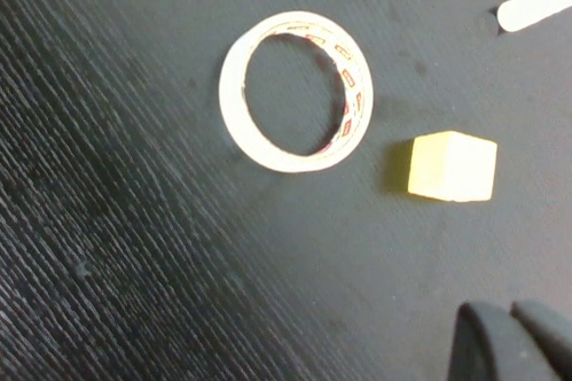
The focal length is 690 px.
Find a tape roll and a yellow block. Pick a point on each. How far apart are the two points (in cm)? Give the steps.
Tape roll: at (297, 92), depth ~ 45.5 cm
Yellow block: at (452, 164), depth ~ 44.9 cm
Offset across the image ~ 11.0 cm
Depth offset = 45.5 - 44.9 = 0.6 cm
Distance = sqrt(offset across the image**2 + depth offset**2) = sqrt(11.0**2 + 0.6**2) = 11.0 cm
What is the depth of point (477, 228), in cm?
50.5
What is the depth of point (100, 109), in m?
0.403
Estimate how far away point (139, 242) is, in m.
0.406
